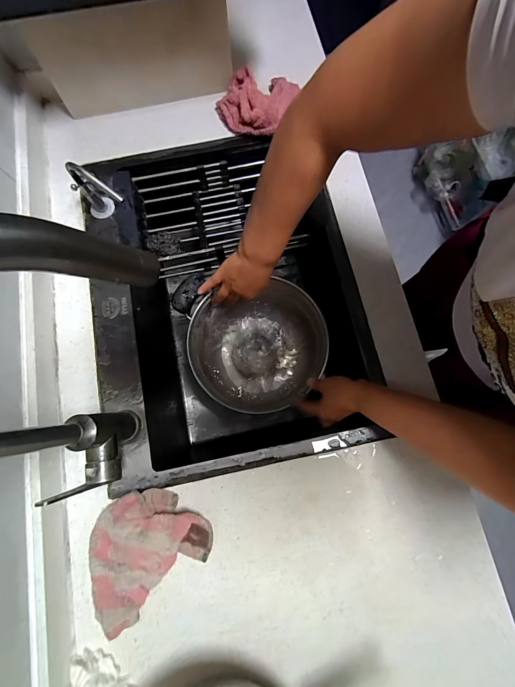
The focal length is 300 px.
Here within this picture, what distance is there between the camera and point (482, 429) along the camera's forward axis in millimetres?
327

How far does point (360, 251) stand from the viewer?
535 mm

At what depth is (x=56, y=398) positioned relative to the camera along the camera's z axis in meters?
0.478

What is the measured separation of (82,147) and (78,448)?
1.858 feet

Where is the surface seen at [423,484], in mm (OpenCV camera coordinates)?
(241, 205, 441)

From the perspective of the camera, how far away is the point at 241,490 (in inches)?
17.37

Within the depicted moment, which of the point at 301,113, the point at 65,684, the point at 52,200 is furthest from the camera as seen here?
the point at 52,200

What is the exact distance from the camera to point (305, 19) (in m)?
0.657

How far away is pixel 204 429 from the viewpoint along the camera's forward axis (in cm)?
65.9

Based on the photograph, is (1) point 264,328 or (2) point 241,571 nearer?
(2) point 241,571

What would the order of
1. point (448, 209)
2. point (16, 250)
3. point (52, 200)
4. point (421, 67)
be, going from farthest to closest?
1. point (448, 209)
2. point (52, 200)
3. point (421, 67)
4. point (16, 250)

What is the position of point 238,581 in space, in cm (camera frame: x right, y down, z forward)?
(-2.7, 32.7, 41.7)

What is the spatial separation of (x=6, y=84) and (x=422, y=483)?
0.971m

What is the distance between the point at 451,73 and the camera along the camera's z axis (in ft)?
0.663

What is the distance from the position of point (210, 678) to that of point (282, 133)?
0.655 metres

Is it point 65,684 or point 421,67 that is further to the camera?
point 65,684

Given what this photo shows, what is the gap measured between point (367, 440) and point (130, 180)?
62.3 centimetres

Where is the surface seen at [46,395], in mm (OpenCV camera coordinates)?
(-326, 80, 467)

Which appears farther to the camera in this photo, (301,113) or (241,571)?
(241,571)

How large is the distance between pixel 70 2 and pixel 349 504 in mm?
779

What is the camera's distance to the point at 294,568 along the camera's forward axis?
42.2 centimetres

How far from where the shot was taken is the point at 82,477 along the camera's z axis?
0.449m
